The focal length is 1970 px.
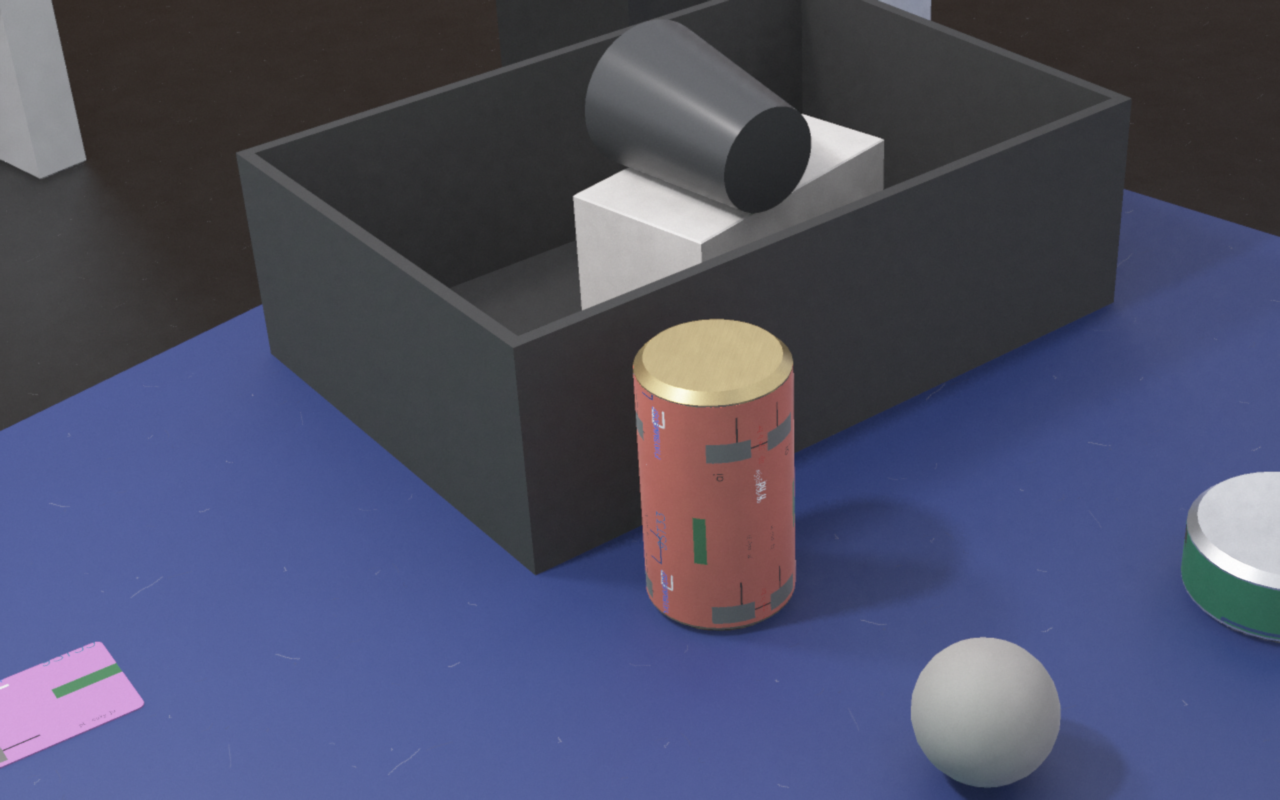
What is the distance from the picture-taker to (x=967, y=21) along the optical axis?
307.6 centimetres

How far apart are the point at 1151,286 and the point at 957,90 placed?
15.3cm

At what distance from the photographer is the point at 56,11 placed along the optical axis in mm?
3318

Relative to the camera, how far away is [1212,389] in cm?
99.7

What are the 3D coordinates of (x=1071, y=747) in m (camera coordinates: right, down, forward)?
(0.171, 0.138, 0.781)

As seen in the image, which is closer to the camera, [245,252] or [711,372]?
[711,372]

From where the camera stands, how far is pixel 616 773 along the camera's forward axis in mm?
781

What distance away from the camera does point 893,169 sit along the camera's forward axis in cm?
117.9

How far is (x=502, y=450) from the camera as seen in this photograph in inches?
34.44

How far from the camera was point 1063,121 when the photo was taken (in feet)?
3.26

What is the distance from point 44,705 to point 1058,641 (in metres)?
0.43

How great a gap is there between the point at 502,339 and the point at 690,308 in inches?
3.73

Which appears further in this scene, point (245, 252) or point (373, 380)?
point (245, 252)

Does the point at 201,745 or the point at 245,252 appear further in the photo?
the point at 245,252

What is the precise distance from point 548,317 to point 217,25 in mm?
2302

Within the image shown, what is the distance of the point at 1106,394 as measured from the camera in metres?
1.00

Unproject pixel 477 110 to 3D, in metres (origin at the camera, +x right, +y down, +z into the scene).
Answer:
(-0.089, -0.159, 1.083)

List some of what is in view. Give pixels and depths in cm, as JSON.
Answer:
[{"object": "cup", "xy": [695, 119], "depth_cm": 98.2}, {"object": "ball", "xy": [985, 712], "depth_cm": 73.1}]
